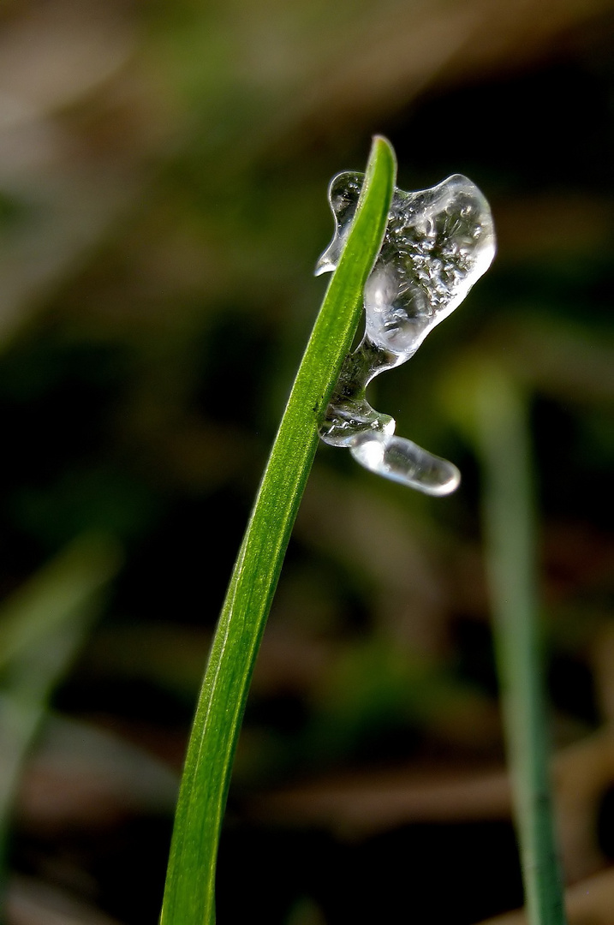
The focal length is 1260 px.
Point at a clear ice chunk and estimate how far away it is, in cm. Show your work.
Position in the image: (404, 312)
Edges: (373, 470), (426, 189)
Size in pixels = √((426 - 373)² + (470 - 189)²) = 286 px
Actual size ≈ 2.0 cm
Depth = focal length · actual size / size in pixels = 1260 · 2.0 / 286 = 8.8 cm
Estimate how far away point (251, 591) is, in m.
0.08
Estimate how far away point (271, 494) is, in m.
0.08
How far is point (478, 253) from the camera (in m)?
0.09
